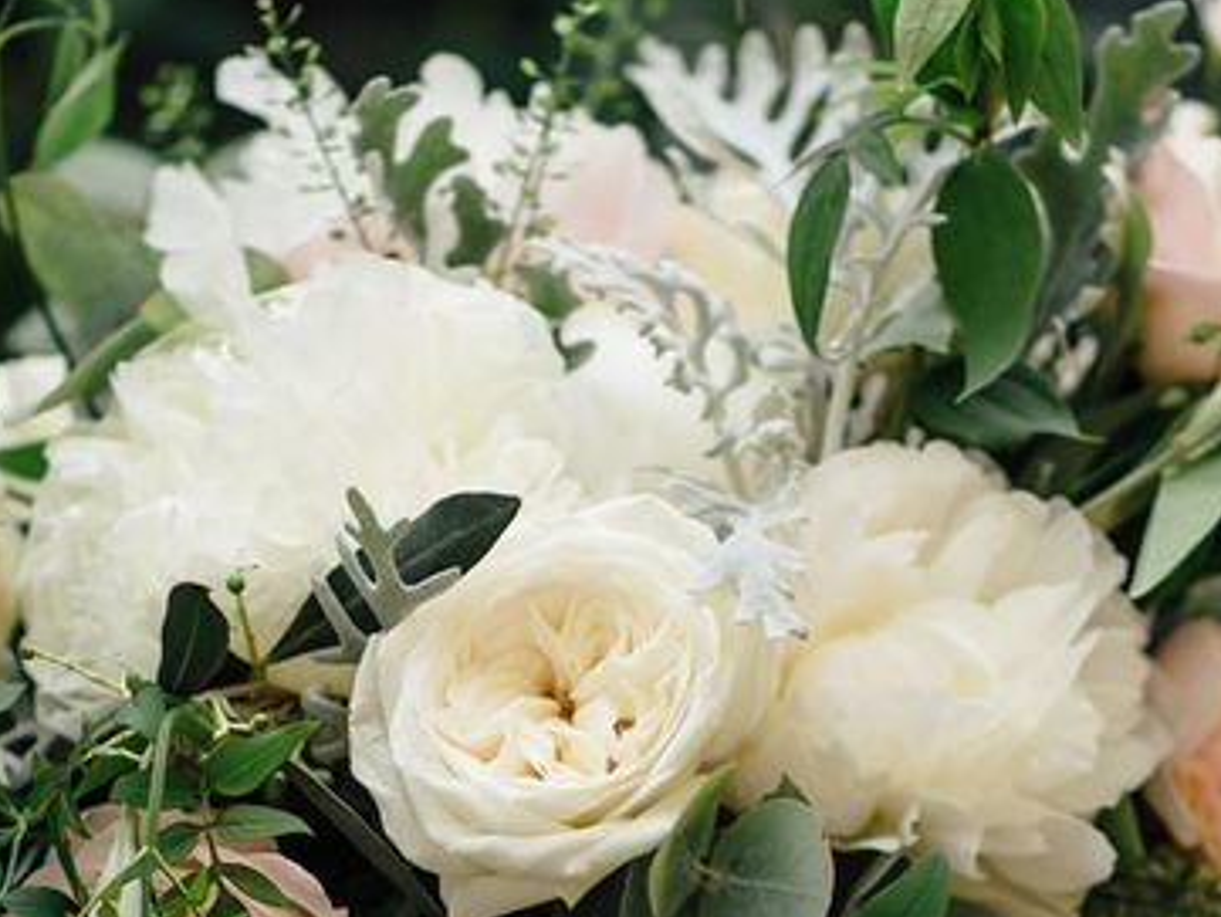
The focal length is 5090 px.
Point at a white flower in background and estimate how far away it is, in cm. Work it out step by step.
Location: (299, 455)
Opposite edges: (21, 576), (637, 360)
Size in pixels = √((637 − 21)² + (576 − 360)²) = 653 px
Real size ≈ 10.5 cm
Distance = focal length × real size ÷ size in pixels = 5090 × 10.5 ÷ 653 = 81.8 cm
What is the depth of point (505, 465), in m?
0.816
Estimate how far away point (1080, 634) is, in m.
0.821
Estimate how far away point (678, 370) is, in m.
0.825
